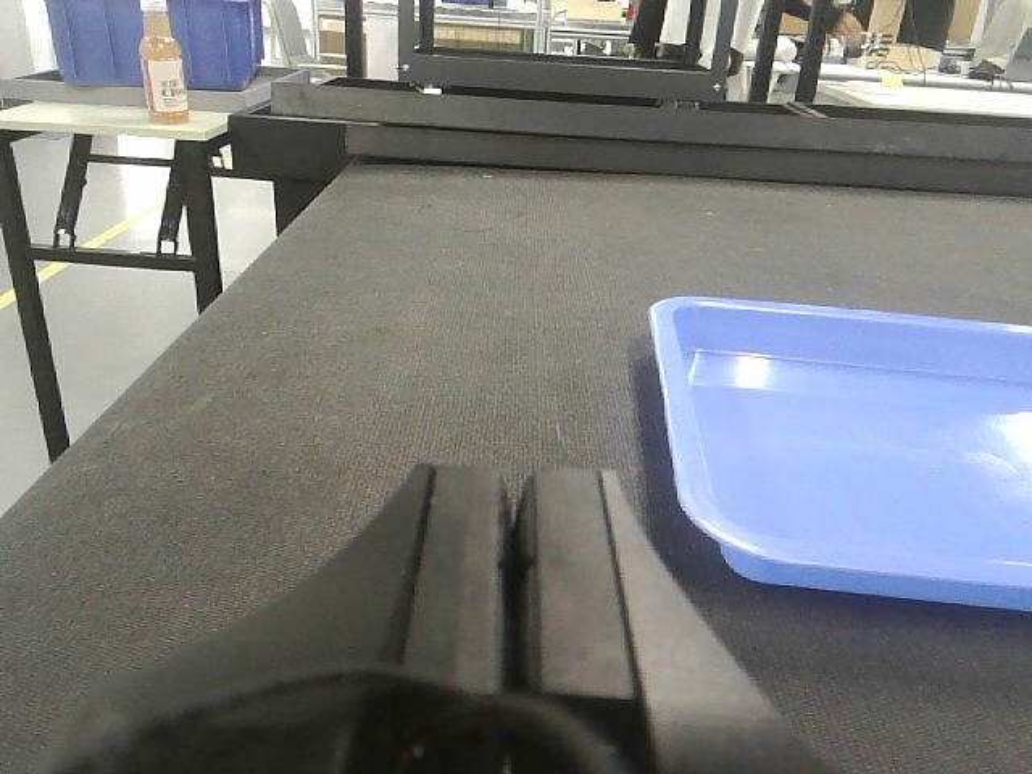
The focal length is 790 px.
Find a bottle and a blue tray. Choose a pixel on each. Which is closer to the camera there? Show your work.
Bottle: pixel (158, 49), depth ≈ 113.0 cm
Blue tray: pixel (850, 447), depth ≈ 41.3 cm
Compare the depths: 41.3 < 113.0
Answer: blue tray
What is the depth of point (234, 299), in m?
0.564
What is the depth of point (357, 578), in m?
0.081
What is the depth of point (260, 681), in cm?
6.2
